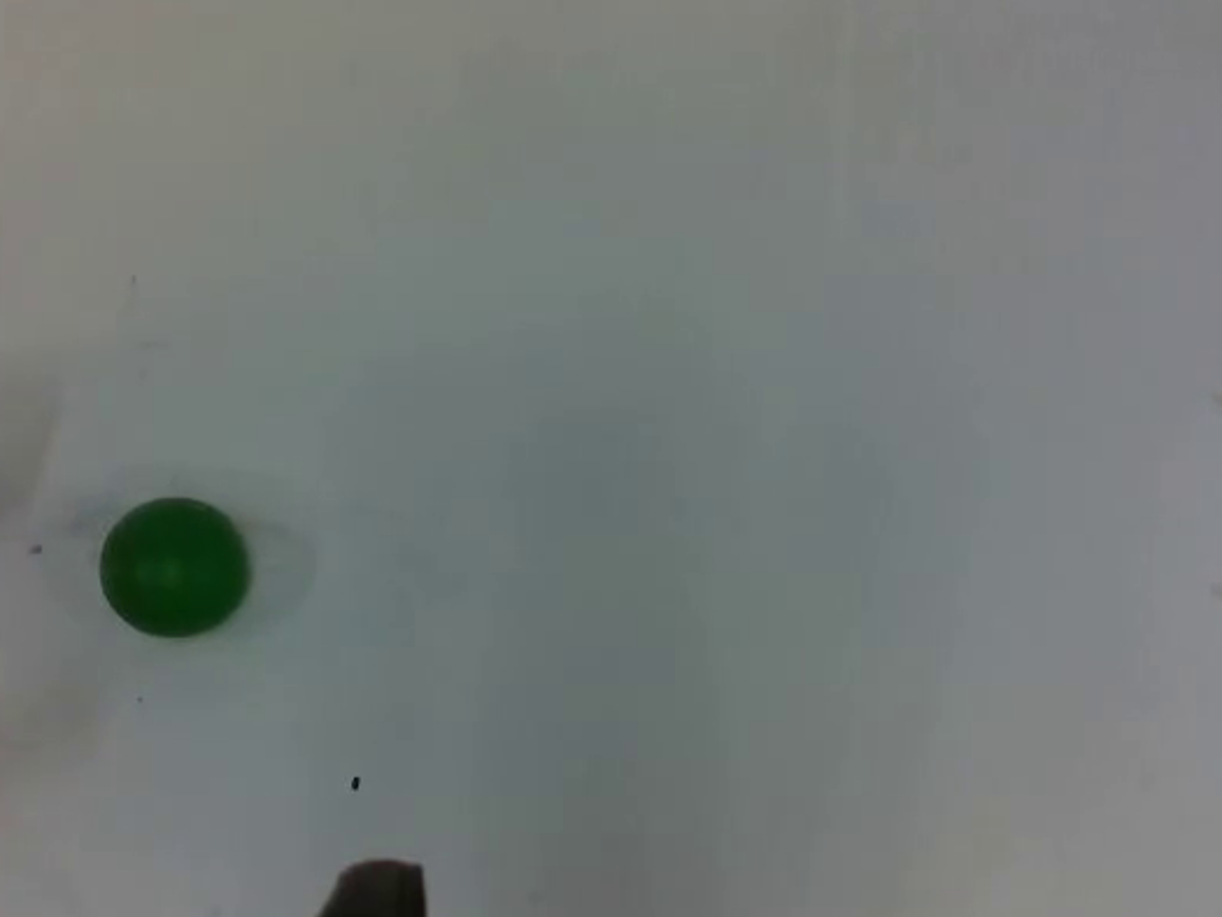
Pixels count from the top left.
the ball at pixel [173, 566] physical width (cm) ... 4
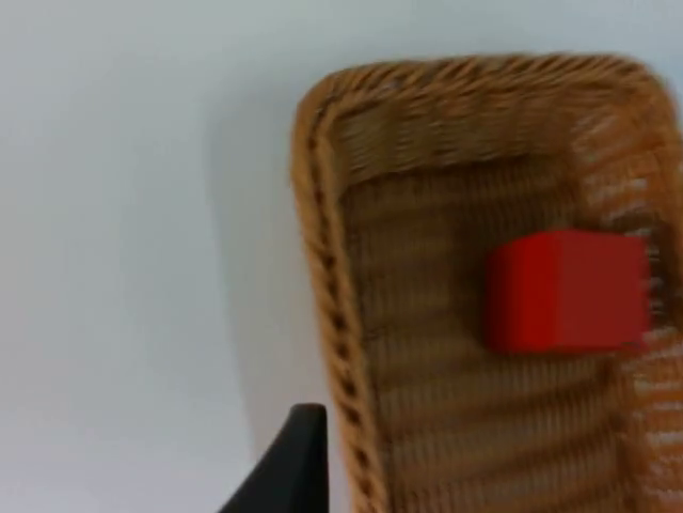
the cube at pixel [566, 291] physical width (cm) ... 5
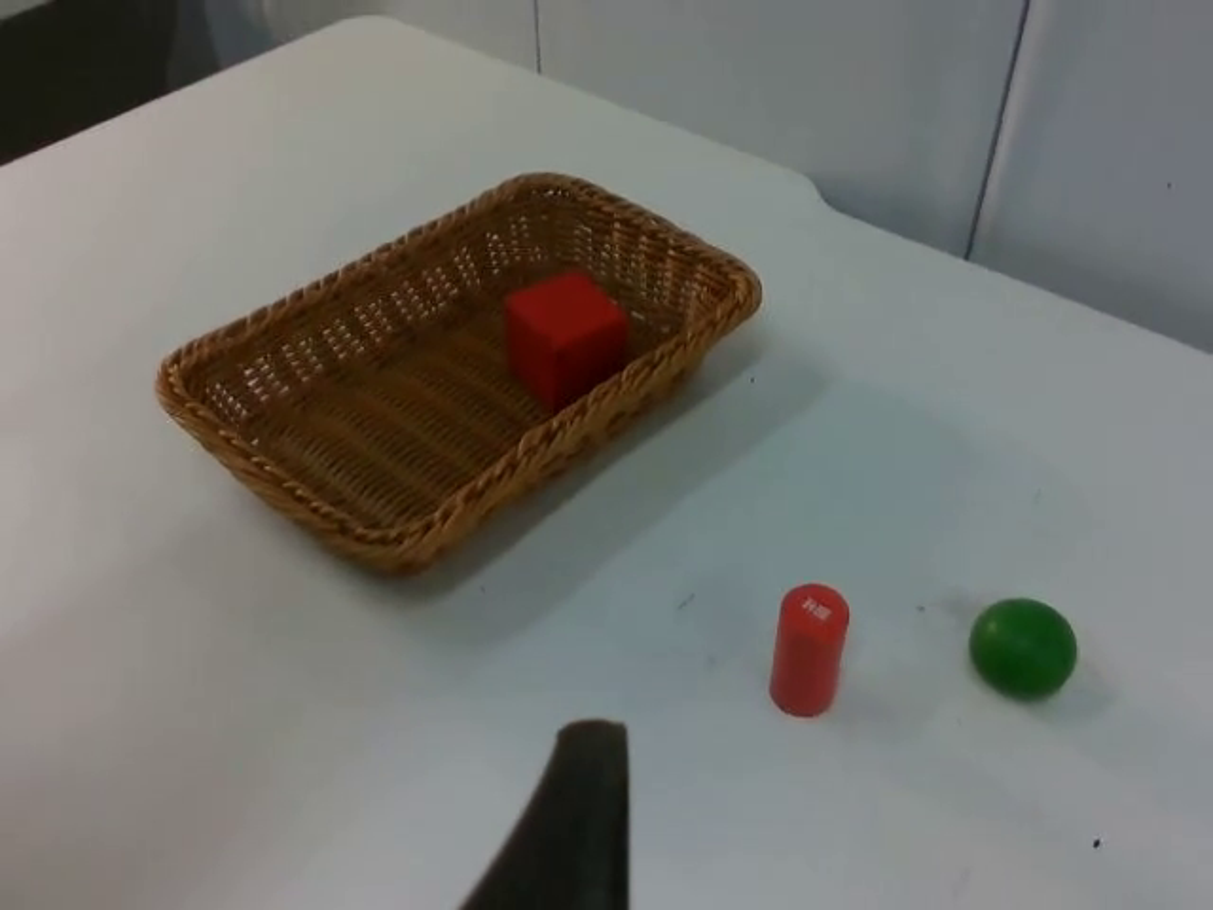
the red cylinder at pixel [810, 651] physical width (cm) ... 3
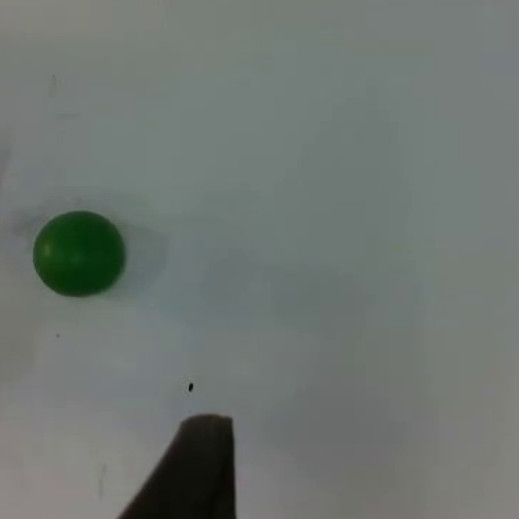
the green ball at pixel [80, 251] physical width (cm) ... 4
